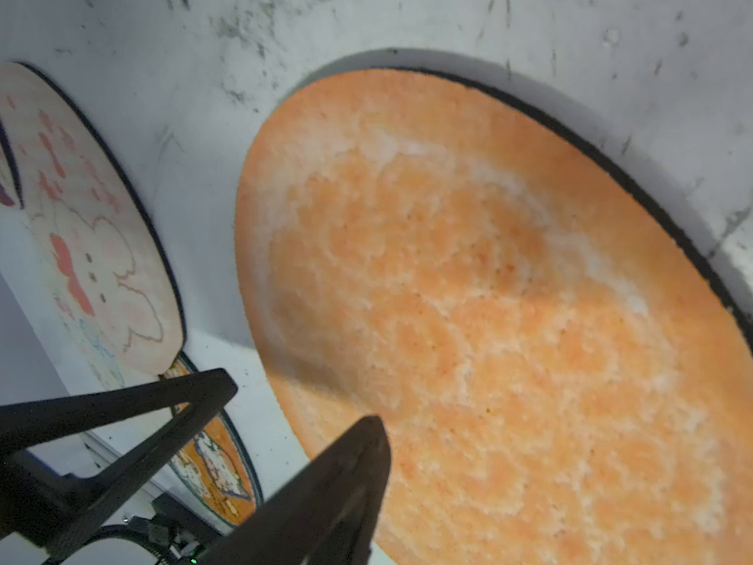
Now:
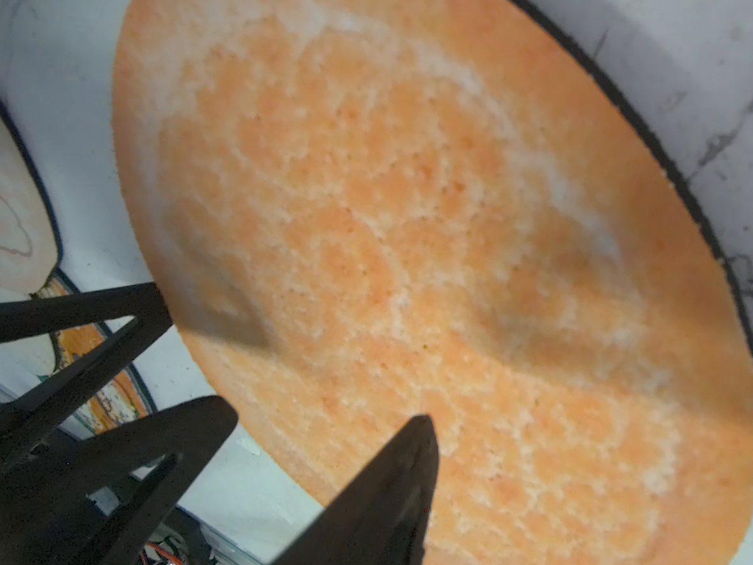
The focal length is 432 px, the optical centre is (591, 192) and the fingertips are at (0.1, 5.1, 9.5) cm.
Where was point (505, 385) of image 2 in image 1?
[562, 439]
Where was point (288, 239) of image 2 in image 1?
[369, 322]
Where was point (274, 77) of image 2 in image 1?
[358, 194]
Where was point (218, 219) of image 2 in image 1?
[314, 309]
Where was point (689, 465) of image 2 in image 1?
[736, 503]
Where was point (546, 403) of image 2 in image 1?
[601, 451]
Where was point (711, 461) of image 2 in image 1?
out of view
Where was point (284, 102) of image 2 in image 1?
[365, 212]
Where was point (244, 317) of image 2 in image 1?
[334, 392]
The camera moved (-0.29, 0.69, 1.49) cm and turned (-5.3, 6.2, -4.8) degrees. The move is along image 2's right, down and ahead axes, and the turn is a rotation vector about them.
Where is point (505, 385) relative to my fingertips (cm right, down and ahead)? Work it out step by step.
Same point in image 1: (562, 439)
Lens distortion: small
Corrected for the turn = (562, 439) rotated by (5.3, -6.2, 4.8) degrees = (499, 387)
Disparity in x = 499 - 505 = -6 px, too small to triangulate
Depth by eye ≈ 10.9 cm
Right of the camera ≈ -2.2 cm
Down from the camera ≈ 4.5 cm
From the fingertips = (right, down, depth) - fingertips = (-2.2, 4.5, 10.9) - (0.1, 5.1, 9.5) = (-2.3, -0.6, 1.4) cm
Would closing now pinch that exact spot? maybe
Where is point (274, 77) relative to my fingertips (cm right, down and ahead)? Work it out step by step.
Same point in image 1: (358, 194)
Lens distortion: small, but non-square pixels can throw off triangulation
Depth by eye ≈ 9.9 cm
Right of the camera ≈ -7.3 cm
Down from the camera ≈ -2.4 cm
From the fingertips = (right, down, depth) - fingertips = (-7.3, -2.4, 9.9) - (0.1, 5.1, 9.5) = (-7.4, -7.5, 0.4) cm
Would closing now pinch that exact spot? no
